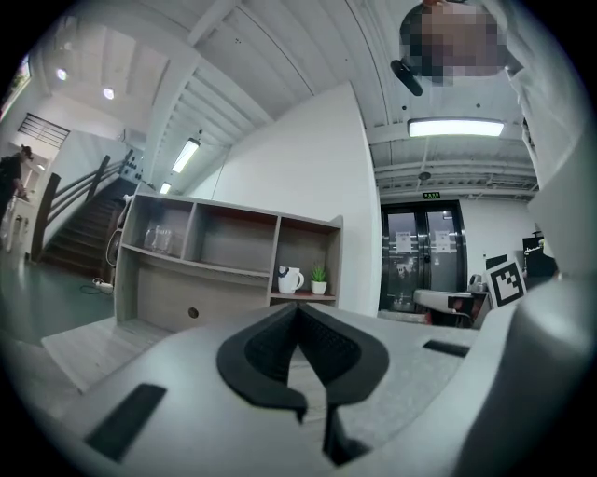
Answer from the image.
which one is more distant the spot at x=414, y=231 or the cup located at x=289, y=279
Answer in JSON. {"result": "spot at x=414, y=231"}
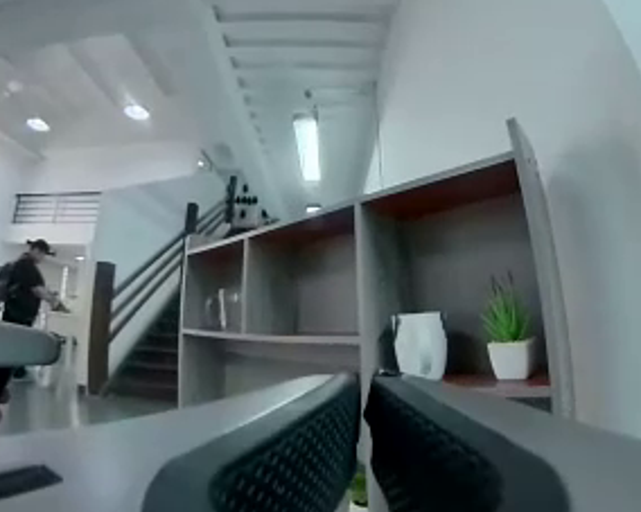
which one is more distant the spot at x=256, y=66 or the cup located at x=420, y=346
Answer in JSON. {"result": "spot at x=256, y=66"}
